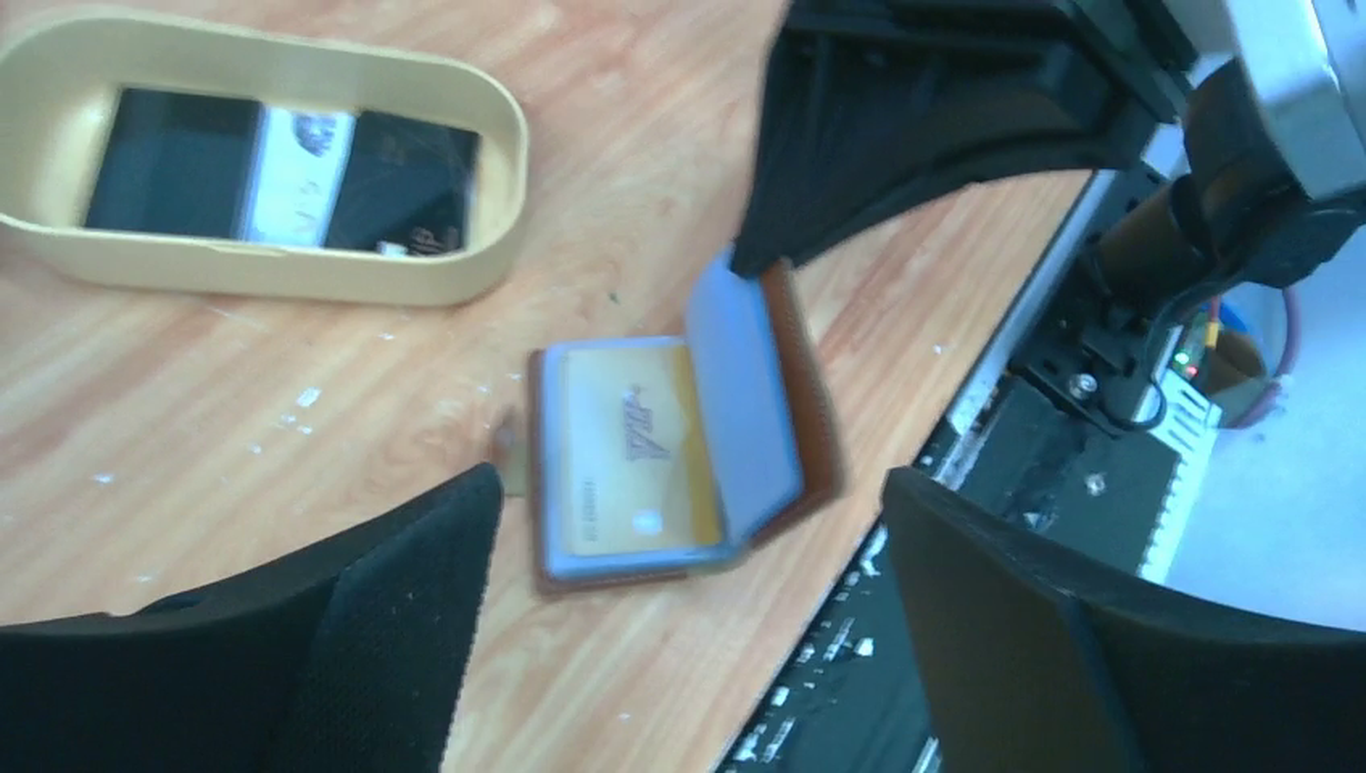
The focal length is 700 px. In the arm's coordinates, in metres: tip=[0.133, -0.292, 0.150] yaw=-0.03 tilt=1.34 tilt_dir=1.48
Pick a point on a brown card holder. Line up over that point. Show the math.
Brown card holder: pixel (799, 363)
Where the gripper would land: (612, 588)
Error right in the picture ≈ 0.043 m
Error up in the picture ≈ 0.056 m
Picture right, in the arm's axes = (cos(yaw), sin(yaw)) = (cos(-0.03), sin(-0.03)) = (1.000, -0.030)
Picture up, in the arm's axes = (-sin(yaw), cos(yaw)) = (0.030, 1.000)
Move = error right × picture right + error up × picture up = 0.043 × (1.000, -0.030) + 0.056 × (0.030, 1.000) = (0.045, 0.055) m
New position = tip + move = (0.133, -0.292) + (0.045, 0.055) = (0.178, -0.237) m
Length of the move = √(0.045² + 0.055²) = 0.071 m
Lined up already (within 0.02 m)? 0.071 ≥ 0.02, so no
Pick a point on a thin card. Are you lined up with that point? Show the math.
Thin card: pixel (638, 495)
Where the gripper would land: (612, 588)
Error right in the picture ≈ 0.006 m
Error up in the picture ≈ 0.032 m
Picture right, in the arm's axes = (cos(yaw), sin(yaw)) = (cos(-0.03), sin(-0.03)) = (1.000, -0.030)
Picture up, in the arm's axes = (-sin(yaw), cos(yaw)) = (0.030, 1.000)
Move = error right × picture right + error up × picture up = 0.006 × (1.000, -0.030) + 0.032 × (0.030, 1.000) = (0.007, 0.032) m
New position = tip + move = (0.133, -0.292) + (0.007, 0.032) = (0.140, -0.260) m
Length of the move = √(0.007² + 0.032²) = 0.033 m
Lined up (within 0.02 m)? 0.033 ≥ 0.02, so no
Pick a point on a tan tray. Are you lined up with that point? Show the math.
Tan tray: pixel (107, 49)
Where the gripper would land: (612, 588)
Error right in the picture ≈ -0.220 m
Error up in the picture ≈ 0.191 m
Picture right, in the arm's axes = (cos(yaw), sin(yaw)) = (cos(-0.03), sin(-0.03)) = (1.000, -0.030)
Picture up, in the arm's axes = (-sin(yaw), cos(yaw)) = (0.030, 1.000)
Move = error right × picture right + error up × picture up = -0.220 × (1.000, -0.030) + 0.191 × (0.030, 1.000) = (-0.214, 0.198) m
New position = tip + move = (0.133, -0.292) + (-0.214, 0.198) = (-0.081, -0.094) m
Length of the move = √((-0.214)² + 0.198²) = 0.292 m
Lined up (within 0.02 m)? 0.292 ≥ 0.02, so no
